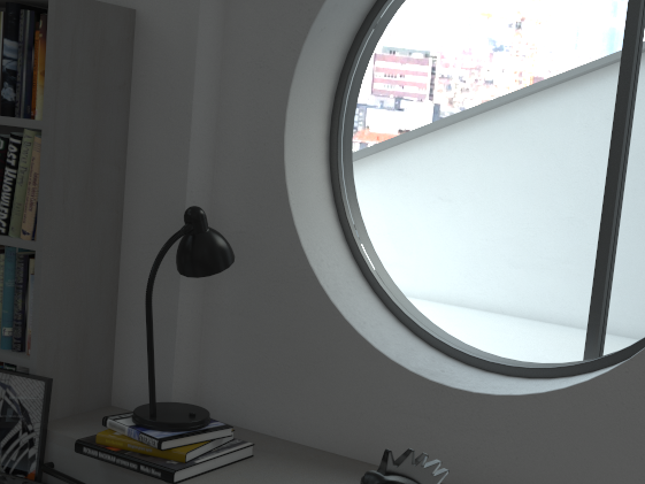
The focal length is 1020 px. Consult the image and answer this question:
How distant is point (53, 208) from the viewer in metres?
3.32

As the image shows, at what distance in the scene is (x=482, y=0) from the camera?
33783 mm

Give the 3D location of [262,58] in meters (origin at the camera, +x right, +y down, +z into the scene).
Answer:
(-0.19, -0.60, 3.39)

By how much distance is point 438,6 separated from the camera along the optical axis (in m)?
33.9

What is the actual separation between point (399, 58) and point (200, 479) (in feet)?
105

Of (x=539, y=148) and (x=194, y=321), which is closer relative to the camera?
(x=194, y=321)

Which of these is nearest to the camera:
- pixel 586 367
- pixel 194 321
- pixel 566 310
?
pixel 586 367

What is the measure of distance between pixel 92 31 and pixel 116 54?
5.0 inches

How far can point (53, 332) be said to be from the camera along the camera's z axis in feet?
11.1

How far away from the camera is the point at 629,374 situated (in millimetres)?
2727

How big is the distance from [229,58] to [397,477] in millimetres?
1819

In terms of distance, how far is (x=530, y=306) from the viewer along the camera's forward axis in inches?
902

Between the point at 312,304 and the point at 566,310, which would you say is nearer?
the point at 312,304

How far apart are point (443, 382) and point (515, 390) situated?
22cm

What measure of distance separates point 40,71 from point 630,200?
37574 millimetres

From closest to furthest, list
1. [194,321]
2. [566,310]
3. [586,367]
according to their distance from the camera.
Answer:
[586,367] → [194,321] → [566,310]

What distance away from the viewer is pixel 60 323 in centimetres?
340

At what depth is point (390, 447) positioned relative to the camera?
317 centimetres

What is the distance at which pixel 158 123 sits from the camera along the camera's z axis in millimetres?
3475

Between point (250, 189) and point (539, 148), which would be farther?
point (539, 148)

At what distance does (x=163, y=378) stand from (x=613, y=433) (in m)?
1.54

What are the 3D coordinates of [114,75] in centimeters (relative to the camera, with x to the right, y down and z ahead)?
(-68, -55, 346)

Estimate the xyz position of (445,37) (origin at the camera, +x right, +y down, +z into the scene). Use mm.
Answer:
(4112, -6826, 34017)
